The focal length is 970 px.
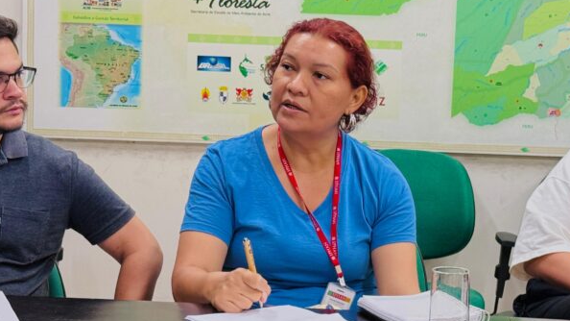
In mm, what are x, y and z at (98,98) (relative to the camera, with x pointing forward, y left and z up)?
(3644, 695, 230)

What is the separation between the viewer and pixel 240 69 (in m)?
3.62

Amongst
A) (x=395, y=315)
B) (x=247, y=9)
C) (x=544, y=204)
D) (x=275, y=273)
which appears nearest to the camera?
(x=395, y=315)

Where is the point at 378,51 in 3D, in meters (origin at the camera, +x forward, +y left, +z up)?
(3.60, -0.35, 0.40)

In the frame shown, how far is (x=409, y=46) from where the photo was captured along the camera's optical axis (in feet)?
11.8

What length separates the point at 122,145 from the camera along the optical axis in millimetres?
3697

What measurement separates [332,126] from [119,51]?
57.2 inches

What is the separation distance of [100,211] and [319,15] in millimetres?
1406

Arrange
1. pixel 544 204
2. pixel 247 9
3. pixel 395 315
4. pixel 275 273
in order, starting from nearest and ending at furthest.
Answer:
pixel 395 315 < pixel 275 273 < pixel 544 204 < pixel 247 9

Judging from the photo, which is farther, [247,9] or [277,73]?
[247,9]

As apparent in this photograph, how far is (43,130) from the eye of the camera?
12.1 ft

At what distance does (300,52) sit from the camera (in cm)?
237

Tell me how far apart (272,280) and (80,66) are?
1.66 meters

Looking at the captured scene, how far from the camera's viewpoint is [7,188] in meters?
2.39

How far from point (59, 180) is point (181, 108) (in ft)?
4.05

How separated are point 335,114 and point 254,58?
50.4 inches

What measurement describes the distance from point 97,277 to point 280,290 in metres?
1.68

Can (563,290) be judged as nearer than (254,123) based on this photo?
Yes

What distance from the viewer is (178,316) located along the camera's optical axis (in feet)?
6.19

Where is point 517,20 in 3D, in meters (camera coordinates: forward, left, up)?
(3.57, -0.85, 0.51)

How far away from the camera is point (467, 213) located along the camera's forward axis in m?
3.36

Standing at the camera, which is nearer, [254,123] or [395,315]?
[395,315]

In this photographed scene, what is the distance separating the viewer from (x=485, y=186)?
3678 millimetres
